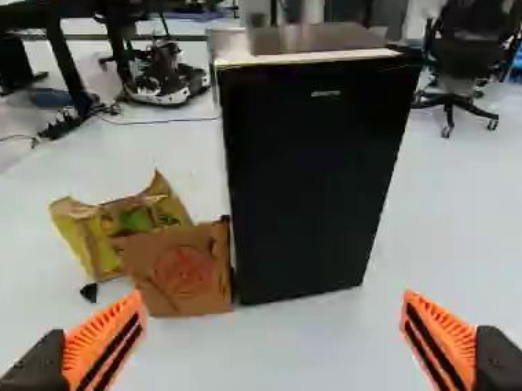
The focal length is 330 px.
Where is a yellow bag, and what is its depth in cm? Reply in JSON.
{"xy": [88, 227], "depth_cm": 118.2}
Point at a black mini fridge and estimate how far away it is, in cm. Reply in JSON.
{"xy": [316, 97], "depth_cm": 71.5}
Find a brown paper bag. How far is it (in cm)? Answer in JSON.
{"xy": [178, 266], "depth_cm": 105.4}
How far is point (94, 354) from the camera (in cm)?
13.3
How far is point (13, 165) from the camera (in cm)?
189.2
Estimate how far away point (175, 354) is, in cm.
102.9
